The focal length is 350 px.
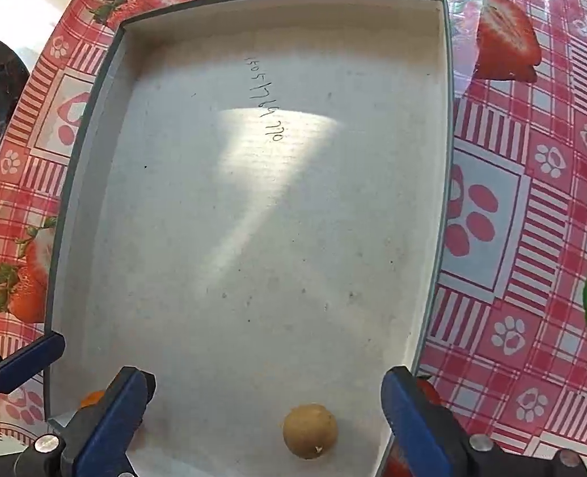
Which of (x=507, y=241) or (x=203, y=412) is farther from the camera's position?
(x=203, y=412)

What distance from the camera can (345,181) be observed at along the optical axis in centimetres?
17.0

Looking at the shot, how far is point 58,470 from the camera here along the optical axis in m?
0.053

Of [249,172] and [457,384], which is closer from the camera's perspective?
[457,384]

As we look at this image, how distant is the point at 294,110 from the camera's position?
0.181 meters

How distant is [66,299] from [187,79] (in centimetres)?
16.4

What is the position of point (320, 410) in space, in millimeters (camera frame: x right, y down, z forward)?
(14, 83, 154)

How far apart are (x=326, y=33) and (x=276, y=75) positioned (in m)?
0.041

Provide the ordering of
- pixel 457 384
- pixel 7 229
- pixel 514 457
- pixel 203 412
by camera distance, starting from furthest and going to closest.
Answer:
pixel 7 229
pixel 203 412
pixel 457 384
pixel 514 457

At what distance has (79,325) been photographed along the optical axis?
198 mm

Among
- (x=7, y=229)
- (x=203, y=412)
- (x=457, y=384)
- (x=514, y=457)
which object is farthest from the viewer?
(x=7, y=229)

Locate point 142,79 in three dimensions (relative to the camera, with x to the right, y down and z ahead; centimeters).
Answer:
(-10.5, -11.8, 21.6)

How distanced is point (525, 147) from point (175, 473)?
0.899 ft

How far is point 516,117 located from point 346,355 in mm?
158

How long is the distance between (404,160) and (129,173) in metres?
0.168

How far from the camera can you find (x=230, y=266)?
180 millimetres

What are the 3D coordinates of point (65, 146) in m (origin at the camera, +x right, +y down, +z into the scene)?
(-0.170, -0.075, 0.218)

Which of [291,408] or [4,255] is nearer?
[291,408]

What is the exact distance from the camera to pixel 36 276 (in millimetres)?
214

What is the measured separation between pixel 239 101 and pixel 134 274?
0.401ft

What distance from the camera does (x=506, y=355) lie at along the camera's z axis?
142mm

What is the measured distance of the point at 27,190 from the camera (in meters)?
0.205

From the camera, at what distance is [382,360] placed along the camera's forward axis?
0.155m
